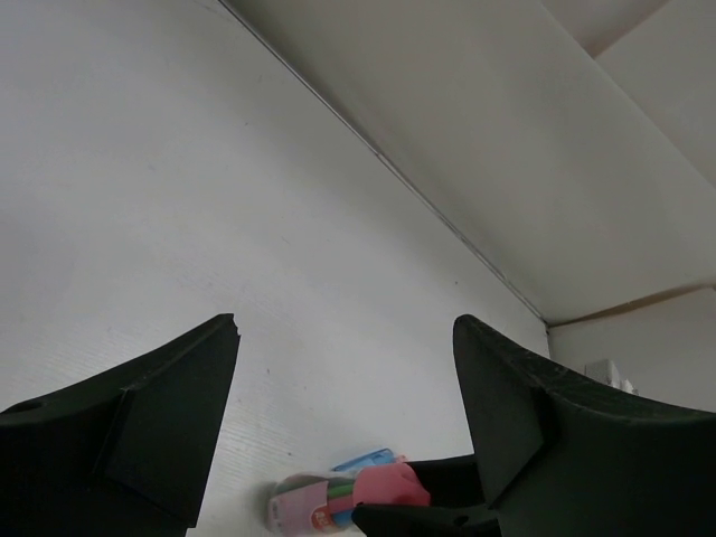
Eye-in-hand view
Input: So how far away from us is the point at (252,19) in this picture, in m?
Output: Around 0.61 meters.
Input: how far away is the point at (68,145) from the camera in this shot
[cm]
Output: Around 33 centimeters.
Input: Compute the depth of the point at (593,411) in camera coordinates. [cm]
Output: Around 6 centimeters.
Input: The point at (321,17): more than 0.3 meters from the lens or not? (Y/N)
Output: Y.
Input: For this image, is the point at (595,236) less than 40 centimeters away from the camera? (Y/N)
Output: N.
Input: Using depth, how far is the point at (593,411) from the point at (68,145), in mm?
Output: Around 393 millimeters.
